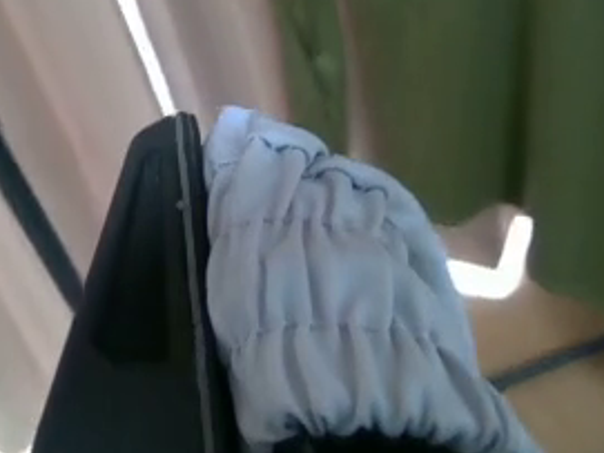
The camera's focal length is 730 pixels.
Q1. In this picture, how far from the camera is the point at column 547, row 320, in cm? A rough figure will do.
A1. Approximately 116 cm.

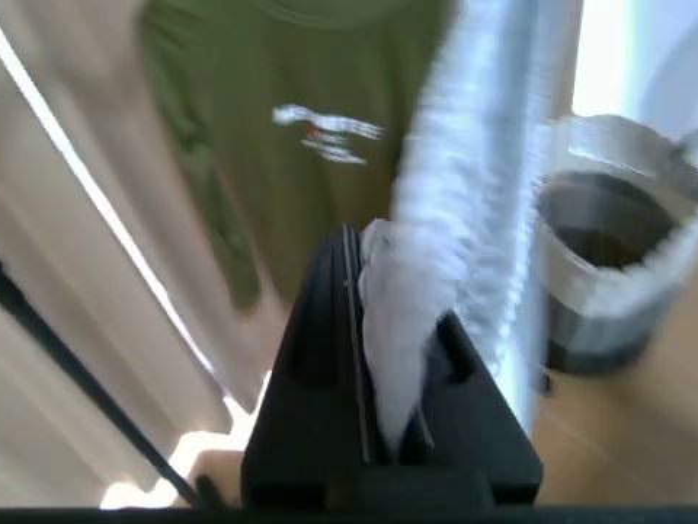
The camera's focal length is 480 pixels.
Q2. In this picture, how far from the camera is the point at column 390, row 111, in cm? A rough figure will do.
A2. Approximately 56 cm.

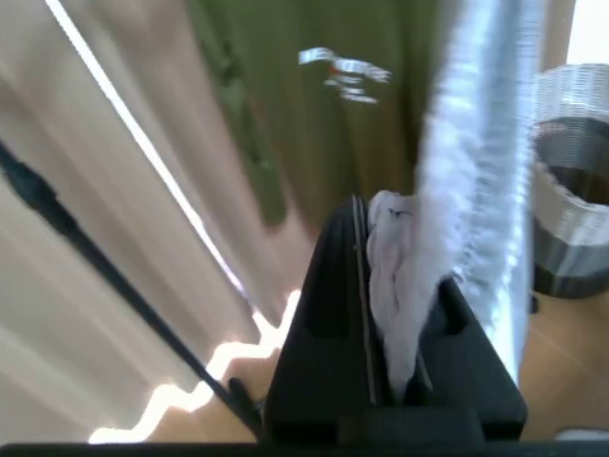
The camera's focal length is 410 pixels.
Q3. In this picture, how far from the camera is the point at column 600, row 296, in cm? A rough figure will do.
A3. Approximately 101 cm.

